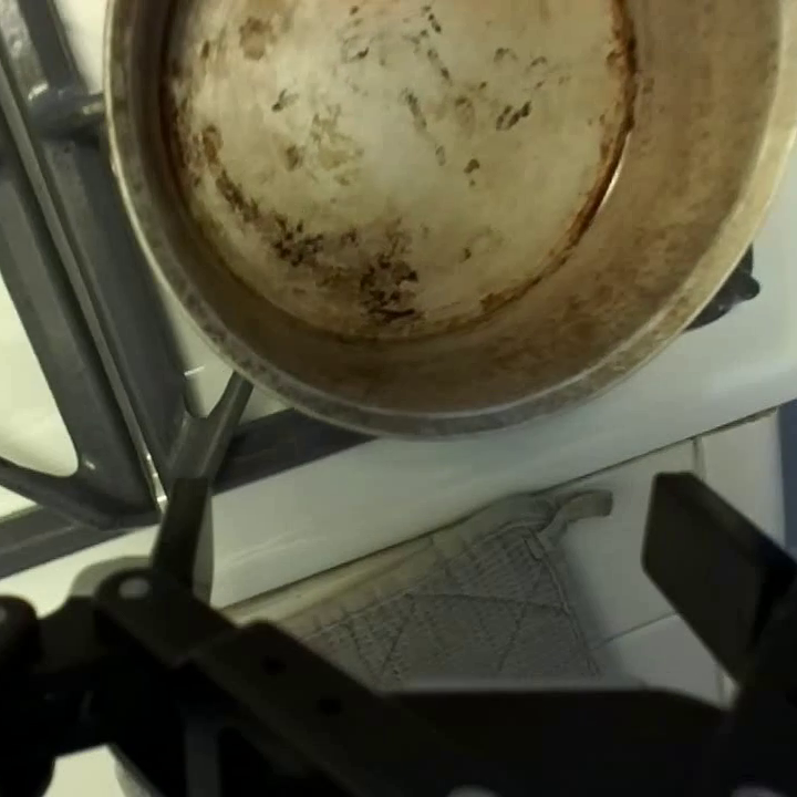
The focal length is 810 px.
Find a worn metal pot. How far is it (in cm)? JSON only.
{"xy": [446, 184], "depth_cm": 23.7}
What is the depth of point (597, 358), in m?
0.210
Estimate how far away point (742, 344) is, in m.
0.312
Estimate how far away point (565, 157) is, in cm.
24.2
